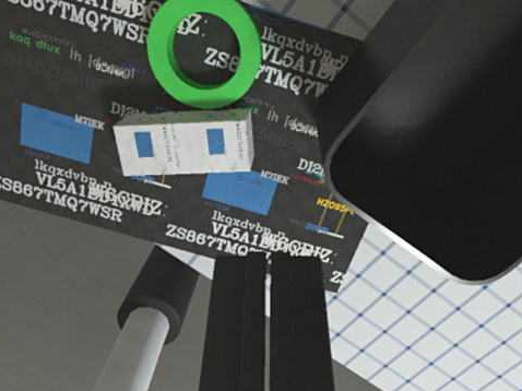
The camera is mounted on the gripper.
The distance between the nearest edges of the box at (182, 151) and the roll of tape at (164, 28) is 0.7 cm.
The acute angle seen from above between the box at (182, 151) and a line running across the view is 4 degrees.
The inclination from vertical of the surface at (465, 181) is 0 degrees.
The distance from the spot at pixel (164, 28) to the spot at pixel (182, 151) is 12.2 cm.
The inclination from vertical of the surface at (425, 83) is 90 degrees.
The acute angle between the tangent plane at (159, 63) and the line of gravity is 90 degrees.
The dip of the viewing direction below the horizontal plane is 65 degrees.
